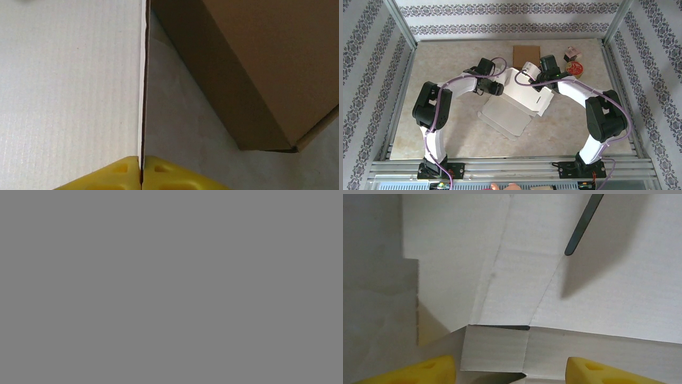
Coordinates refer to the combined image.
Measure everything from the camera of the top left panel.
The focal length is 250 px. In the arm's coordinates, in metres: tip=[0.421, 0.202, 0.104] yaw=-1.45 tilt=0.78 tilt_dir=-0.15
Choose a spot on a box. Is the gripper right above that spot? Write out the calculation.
Box: at (48, 67)
Spot straight below the gripper: (118, 164)
Gap right in the picture ~ -0.040 m
Gap up in the picture ~ 0.052 m
Picture right, in the arm's axes = (cos(yaw), sin(yaw)) = (cos(-1.45), sin(-1.45)) = (0.121, -0.993)
Picture up, in the arm's axes = (-sin(yaw), cos(yaw)) = (0.993, 0.121)
Move = gap right * picture right + gap up * picture up = -0.040 * (0.121, -0.993) + 0.052 * (0.993, 0.121) = (0.047, 0.046) m
Target = tip + move = (0.421, 0.202) + (0.047, 0.046) = (0.468, 0.248) m
Distance to move = sqrt(0.047**2 + 0.046**2) = 0.066 m
Lined up (within 0.02 m)? 0.066 >= 0.02, so no
